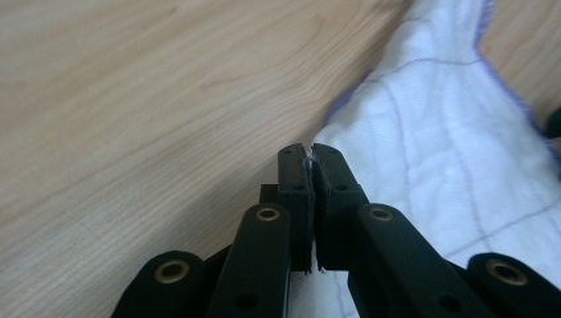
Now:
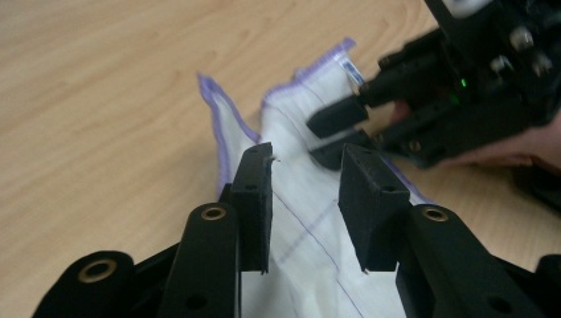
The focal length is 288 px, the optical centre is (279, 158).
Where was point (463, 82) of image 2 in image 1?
out of view
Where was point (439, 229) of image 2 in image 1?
on the gripper
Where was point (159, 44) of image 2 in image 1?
out of view
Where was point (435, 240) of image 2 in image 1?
on the gripper
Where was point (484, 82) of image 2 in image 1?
out of view
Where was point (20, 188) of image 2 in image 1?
[148, 159]
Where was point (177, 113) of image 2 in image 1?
[328, 77]
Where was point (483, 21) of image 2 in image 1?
out of view
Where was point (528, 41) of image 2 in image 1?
out of view
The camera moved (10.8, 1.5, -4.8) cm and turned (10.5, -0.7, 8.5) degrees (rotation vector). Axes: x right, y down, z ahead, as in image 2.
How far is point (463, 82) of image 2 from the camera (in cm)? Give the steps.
Match in image 1: out of view, so can't triangulate
Depth ≈ 14.7 cm
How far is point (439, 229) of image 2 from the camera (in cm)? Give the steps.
Match in image 1: it moves with the camera, so can't triangulate
Depth ≈ 6.4 cm
